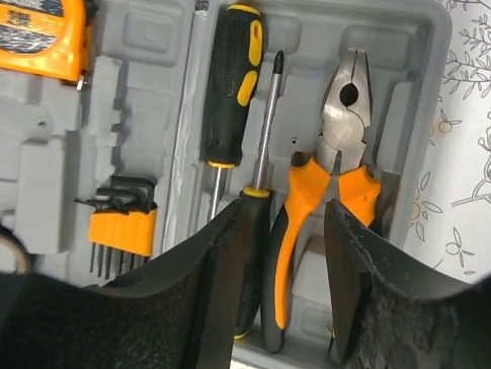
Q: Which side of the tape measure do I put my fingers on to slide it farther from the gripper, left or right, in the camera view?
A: right
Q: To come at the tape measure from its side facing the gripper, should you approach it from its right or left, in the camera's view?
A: right
